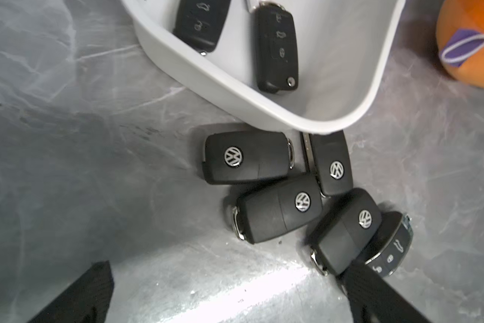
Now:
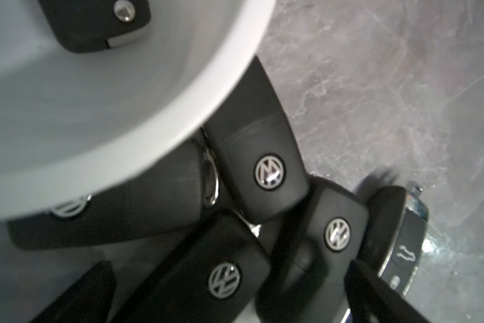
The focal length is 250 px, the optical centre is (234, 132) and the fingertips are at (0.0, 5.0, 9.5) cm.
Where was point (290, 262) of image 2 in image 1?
[336, 223]
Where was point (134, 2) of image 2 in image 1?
[295, 79]
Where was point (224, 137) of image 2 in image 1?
[318, 145]
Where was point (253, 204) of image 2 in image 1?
[325, 184]
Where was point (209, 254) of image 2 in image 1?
[299, 186]
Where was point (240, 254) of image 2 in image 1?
[313, 194]
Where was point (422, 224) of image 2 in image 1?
[409, 232]
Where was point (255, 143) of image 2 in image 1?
[333, 153]
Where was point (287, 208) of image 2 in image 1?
[341, 194]
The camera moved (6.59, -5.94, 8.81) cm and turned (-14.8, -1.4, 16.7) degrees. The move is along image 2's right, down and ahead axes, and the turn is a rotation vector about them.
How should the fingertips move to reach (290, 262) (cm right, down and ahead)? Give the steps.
Match in image 1: (336, 223)
Lens distortion: small
With the camera's turn undone = (336, 223) rotated by (14.8, 1.4, -16.7) degrees = (351, 124)
Parallax in y = 124 - 262 = -138 px
Pixels from centre = 124 - 132 = -8 px
Depth = (focal length * move down - pixels from centre * move ahead) / parallax = (250 * (-5.94) - (-8) * 8.81) / (-138) = (-1485 - (-70.48)) / (-138) = -1414.52 / (-138) = 10.3 cm
Right of the camera ≈ 2.3 cm
Down from the camera ≈ 5.0 cm
From the fingertips = (right, down, depth) - fingertips = (2.3, 5.0, 10.3) - (0.0, 5.0, 9.5) = (2.3, 0.0, 0.8) cm
Would closing now pinch that exact spot? maybe
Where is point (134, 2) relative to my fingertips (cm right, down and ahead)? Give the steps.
Match in image 1: (295, 79)
Lens distortion: small
With the camera's turn undone = (295, 79) rotated by (14.8, 1.4, -16.7) degrees = (278, -13)
Parallax in x = 278 - 134 = 144 px
Pixels from centre = 278 - 234 = 44 px
Depth = (focal length * move right - pixels from centre * move ahead) / parallax = (250 * 6.59 - 44 * 8.81) / 144 = (1647.5 - 387.64) / 144 = 1259.86 / 144 = 8.7 cm
Right of the camera ≈ -3.5 cm
Down from the camera ≈ -4.3 cm
From the fingertips = (right, down, depth) - fingertips = (-3.5, -4.3, 8.7) - (0.0, 5.0, 9.5) = (-3.5, -9.3, -0.8) cm
Would closing now pinch that exact spot? no
